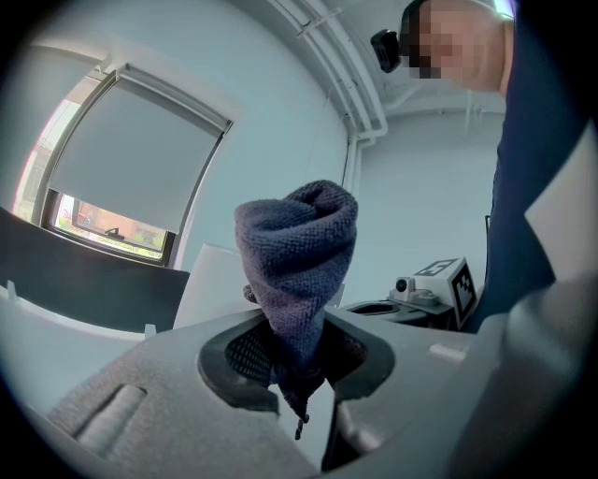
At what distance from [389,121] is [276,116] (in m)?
1.763

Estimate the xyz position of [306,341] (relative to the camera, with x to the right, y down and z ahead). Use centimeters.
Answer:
(0.5, 6.2, 7.5)

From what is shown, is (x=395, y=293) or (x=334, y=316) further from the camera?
(x=395, y=293)

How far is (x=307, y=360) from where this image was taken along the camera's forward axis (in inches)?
3.19

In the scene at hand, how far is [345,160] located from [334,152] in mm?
239

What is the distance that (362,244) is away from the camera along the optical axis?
1.267 m

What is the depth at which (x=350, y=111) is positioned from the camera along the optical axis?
3.845 feet

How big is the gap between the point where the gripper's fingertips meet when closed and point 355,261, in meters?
1.268

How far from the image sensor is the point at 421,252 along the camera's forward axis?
982mm

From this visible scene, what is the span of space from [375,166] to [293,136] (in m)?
1.076

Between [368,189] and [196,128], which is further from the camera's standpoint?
[368,189]

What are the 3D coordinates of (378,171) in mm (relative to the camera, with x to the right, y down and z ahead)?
(879, -736, 1348)

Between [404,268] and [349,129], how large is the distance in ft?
5.360

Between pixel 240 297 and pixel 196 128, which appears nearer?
pixel 240 297

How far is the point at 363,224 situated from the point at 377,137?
1.208 metres

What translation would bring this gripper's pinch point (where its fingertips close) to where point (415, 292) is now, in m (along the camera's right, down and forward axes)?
(0.144, 0.017, 0.038)

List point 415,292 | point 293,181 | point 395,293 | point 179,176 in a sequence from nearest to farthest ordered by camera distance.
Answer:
point 415,292
point 395,293
point 179,176
point 293,181

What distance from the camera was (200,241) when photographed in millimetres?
476

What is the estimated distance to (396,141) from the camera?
1.294 meters

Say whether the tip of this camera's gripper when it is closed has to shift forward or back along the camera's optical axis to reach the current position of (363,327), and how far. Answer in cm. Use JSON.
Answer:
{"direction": "back", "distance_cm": 4.3}

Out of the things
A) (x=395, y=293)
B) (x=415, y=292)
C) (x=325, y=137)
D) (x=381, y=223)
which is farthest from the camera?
(x=381, y=223)

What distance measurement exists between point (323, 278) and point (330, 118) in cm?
162.2

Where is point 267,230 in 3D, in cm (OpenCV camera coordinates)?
(-1.4, -0.3, 6.1)

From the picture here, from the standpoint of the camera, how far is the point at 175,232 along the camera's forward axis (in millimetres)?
513

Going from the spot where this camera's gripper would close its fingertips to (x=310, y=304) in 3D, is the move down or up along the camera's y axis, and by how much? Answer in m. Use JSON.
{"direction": "up", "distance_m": 0.021}

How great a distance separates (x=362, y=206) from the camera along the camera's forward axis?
1.361 meters

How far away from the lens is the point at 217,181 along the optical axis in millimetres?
504
